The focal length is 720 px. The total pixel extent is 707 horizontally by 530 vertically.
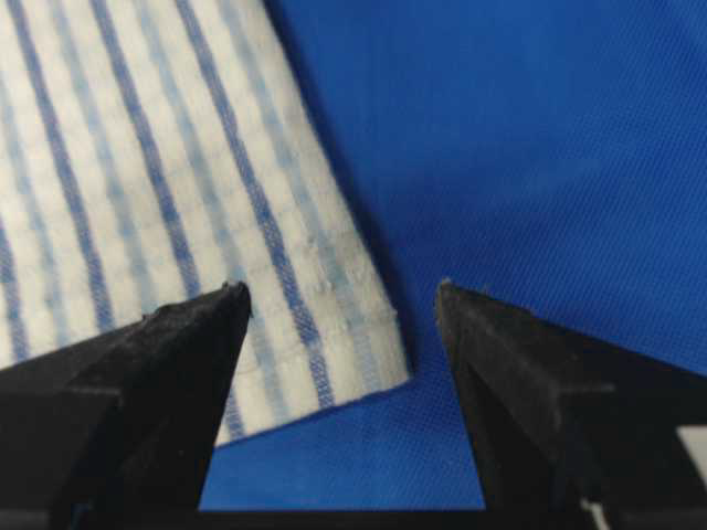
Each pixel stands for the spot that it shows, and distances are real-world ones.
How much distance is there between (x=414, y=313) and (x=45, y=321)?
0.108 m

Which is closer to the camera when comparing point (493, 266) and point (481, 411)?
point (481, 411)

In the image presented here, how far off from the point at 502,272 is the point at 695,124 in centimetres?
7.1

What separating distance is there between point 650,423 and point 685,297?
134mm

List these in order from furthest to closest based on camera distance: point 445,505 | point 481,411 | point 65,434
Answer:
point 445,505 → point 481,411 → point 65,434

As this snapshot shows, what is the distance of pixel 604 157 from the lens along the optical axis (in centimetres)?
20.7

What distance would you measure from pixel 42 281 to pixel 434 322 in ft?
0.382

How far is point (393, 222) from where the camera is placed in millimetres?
211

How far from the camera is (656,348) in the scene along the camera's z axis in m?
0.197

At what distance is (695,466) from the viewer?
76mm

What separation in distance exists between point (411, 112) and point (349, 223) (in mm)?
41

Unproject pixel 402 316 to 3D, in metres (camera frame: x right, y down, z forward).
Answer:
(0.015, 0.012, 0.204)

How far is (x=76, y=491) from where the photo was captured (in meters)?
0.079

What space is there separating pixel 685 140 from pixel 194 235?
0.144 metres

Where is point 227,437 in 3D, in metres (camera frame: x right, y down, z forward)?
(-0.034, 0.045, 0.198)

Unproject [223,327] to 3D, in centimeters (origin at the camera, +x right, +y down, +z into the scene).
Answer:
(-2.4, 1.0, 13.6)

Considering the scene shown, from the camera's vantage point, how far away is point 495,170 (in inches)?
8.27

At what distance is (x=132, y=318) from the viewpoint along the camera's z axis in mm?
207

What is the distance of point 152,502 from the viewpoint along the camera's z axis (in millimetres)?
114

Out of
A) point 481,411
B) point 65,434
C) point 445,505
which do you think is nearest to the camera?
point 65,434

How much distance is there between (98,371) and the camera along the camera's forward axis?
0.317 feet

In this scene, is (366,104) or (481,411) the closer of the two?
(481,411)

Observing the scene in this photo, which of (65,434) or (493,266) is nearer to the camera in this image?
(65,434)
